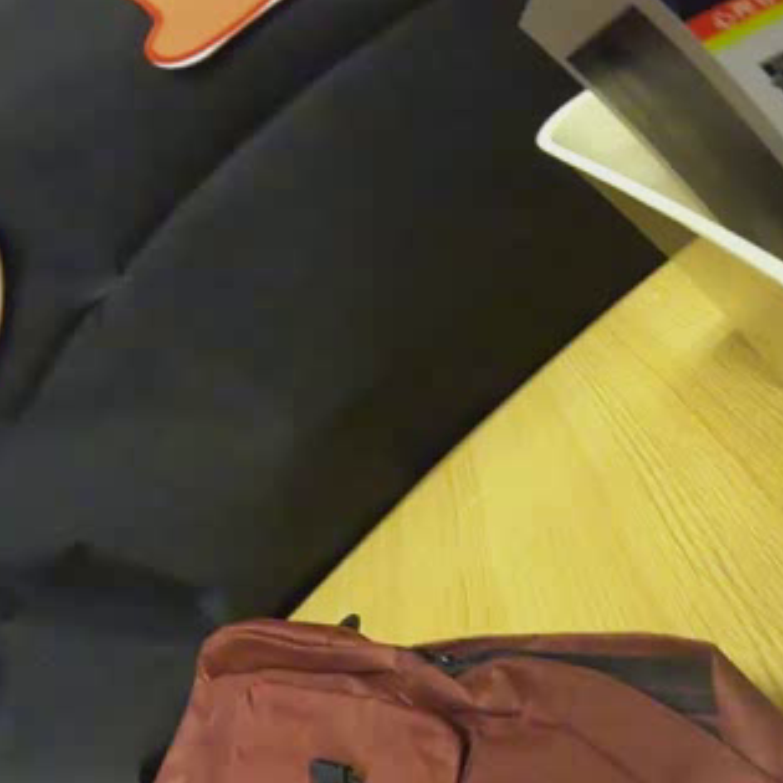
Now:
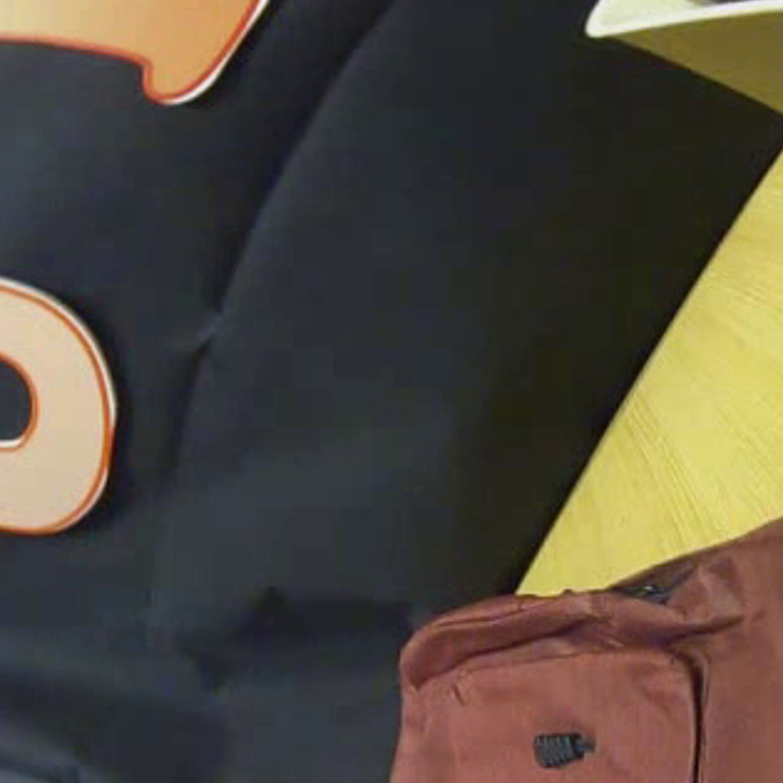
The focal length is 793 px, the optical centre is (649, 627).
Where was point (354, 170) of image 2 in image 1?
[291, 177]
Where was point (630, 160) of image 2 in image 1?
[536, 232]
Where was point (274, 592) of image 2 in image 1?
[80, 547]
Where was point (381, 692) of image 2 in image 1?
[158, 668]
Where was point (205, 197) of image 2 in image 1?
[148, 164]
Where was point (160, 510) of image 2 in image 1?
[1, 442]
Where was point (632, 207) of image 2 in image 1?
[521, 277]
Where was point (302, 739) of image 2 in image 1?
[68, 691]
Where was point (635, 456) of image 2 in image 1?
[447, 510]
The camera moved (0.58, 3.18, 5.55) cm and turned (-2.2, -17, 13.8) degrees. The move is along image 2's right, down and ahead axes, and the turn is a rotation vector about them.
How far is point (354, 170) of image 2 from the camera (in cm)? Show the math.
Match in image 1: (291, 177)
Lens distortion: too large to triangulate
Estimated depth ≈ 43.3 cm
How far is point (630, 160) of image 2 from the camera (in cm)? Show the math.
Match in image 1: (536, 232)
Lens distortion: too large to triangulate
Estimated depth ≈ 49.1 cm
